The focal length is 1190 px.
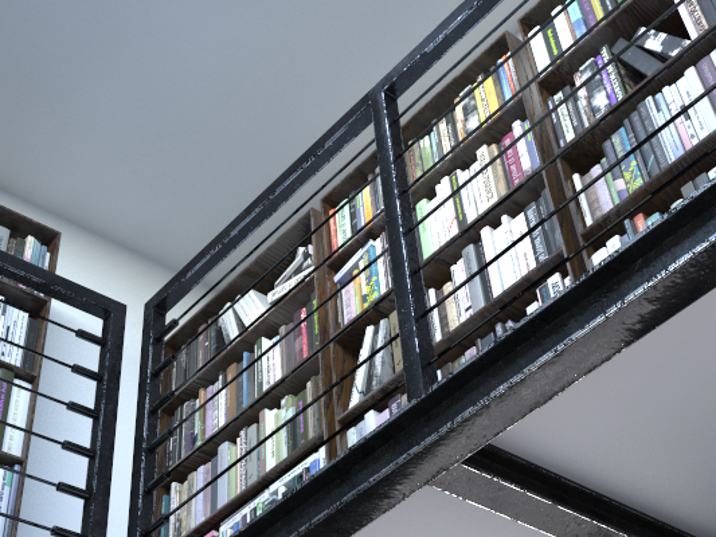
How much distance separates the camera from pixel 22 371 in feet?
11.4

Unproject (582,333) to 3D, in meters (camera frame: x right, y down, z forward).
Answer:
(0.32, 0.09, 1.68)

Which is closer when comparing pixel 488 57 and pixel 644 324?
pixel 644 324

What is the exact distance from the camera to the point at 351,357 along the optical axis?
3476mm

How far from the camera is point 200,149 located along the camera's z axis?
13.7ft

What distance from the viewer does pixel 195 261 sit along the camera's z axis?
9.31 feet

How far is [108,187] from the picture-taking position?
4269 mm

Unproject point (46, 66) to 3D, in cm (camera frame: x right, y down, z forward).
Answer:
(-101, -66, 385)

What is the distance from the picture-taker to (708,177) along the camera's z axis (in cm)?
258

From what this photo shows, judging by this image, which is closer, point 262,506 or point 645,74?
point 645,74

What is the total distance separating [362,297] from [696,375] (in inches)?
65.4

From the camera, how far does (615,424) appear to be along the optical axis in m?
2.00

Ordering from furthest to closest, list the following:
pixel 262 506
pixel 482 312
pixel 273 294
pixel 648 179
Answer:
pixel 273 294 → pixel 262 506 → pixel 482 312 → pixel 648 179

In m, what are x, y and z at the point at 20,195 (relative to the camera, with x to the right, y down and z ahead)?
(-1.20, -0.26, 4.27)

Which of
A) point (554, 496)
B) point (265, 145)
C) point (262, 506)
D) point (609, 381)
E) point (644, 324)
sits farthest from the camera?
point (265, 145)

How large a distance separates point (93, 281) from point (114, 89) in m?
0.74

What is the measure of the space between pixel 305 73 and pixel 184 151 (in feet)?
1.77

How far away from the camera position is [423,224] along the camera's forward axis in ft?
11.1

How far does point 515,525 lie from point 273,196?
0.91 metres

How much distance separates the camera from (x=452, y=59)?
3.95m

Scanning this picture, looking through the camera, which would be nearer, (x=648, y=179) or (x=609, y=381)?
(x=609, y=381)

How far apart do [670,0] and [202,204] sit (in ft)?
6.53

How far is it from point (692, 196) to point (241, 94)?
2574mm
